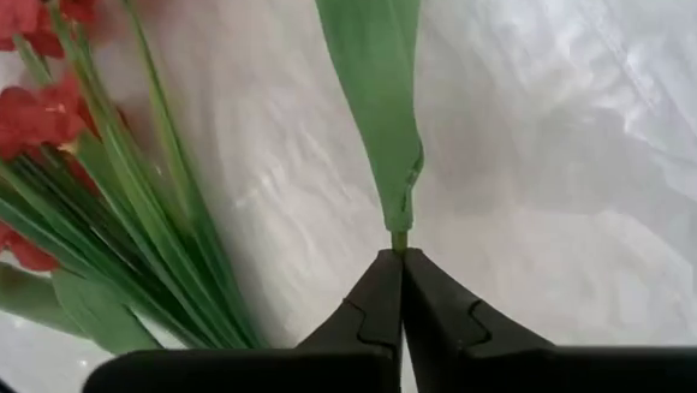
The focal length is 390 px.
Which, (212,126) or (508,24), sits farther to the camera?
(212,126)

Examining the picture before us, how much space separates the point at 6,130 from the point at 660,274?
0.186 metres

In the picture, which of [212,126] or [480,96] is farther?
[212,126]

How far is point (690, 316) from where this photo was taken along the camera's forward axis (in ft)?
0.388

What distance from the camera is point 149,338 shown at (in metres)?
0.150

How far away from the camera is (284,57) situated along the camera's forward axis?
11.7 centimetres

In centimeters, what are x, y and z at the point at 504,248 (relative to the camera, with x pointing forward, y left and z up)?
(12.4, -5.1, -1.7)

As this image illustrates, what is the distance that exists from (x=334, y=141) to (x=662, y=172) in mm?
95

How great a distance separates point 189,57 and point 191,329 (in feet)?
0.304

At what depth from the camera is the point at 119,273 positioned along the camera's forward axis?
12.6 cm

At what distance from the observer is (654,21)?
94mm

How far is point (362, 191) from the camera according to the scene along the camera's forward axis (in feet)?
0.417

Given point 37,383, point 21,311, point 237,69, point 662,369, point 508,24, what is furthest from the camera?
point 37,383

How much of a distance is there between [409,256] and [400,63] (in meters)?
0.052

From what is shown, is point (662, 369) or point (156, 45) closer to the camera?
point (662, 369)

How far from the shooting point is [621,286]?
120 millimetres

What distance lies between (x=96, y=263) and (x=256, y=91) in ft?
0.242

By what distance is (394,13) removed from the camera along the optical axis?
0.102 m

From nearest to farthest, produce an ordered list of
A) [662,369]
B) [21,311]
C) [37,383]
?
[662,369], [21,311], [37,383]

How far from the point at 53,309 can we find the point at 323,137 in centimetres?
11.9

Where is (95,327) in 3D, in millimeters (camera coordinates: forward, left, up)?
(145, 94, -49)

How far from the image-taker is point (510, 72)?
0.105 meters

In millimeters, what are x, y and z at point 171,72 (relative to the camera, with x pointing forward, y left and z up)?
(126, 56, 39)
